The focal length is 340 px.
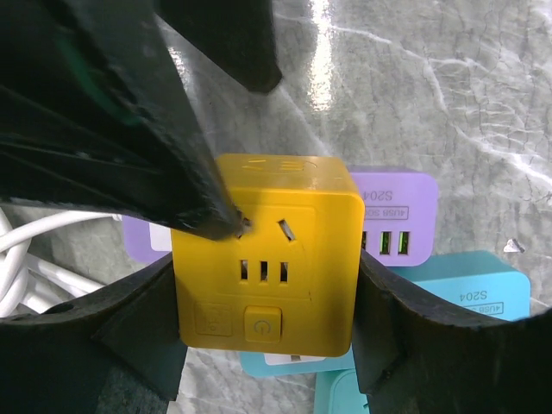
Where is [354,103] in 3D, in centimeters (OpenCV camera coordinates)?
(4.0, -5.6, 18.7)

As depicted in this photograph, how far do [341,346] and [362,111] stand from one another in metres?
0.127

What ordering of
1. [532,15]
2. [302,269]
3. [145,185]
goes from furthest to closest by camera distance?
[532,15] > [302,269] > [145,185]

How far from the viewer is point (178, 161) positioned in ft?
0.217

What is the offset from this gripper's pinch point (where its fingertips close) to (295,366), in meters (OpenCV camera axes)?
(0.013, 0.071, 0.038)

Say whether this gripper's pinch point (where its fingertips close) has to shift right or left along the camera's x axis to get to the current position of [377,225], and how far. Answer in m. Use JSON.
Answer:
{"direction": "right", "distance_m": 0.053}

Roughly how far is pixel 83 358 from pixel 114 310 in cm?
1.4

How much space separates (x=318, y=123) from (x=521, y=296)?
0.142m

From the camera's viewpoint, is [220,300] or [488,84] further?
[488,84]

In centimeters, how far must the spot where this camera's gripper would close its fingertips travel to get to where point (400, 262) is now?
7.2

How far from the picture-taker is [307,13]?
6.99 inches

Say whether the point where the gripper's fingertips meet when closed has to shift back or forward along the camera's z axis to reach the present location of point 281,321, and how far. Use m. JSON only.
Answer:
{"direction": "back", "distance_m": 0.039}

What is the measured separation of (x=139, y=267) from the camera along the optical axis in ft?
0.685

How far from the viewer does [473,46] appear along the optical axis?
0.180m

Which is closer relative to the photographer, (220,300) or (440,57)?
(220,300)

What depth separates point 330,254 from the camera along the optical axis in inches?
4.03

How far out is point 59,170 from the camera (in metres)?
0.070

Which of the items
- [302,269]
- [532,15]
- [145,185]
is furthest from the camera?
[532,15]

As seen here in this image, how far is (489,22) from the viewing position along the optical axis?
17.7 cm

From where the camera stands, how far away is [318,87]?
18.5 centimetres

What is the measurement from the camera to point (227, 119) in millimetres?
190

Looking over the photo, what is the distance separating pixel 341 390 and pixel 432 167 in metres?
0.136

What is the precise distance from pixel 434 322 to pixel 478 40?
0.584ft

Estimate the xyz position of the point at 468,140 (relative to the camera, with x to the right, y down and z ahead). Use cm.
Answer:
(10.5, -3.7, 19.0)

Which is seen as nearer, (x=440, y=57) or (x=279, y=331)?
(x=279, y=331)

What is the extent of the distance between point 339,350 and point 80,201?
0.089m

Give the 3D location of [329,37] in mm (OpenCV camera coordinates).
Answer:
(25, -89, 180)
